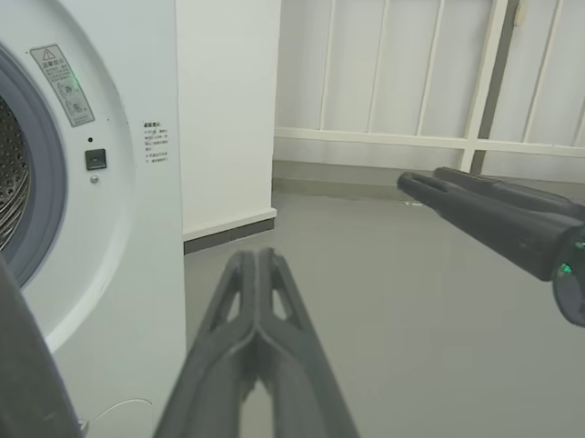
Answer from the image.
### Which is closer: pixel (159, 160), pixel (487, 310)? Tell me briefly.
Pixel (159, 160).

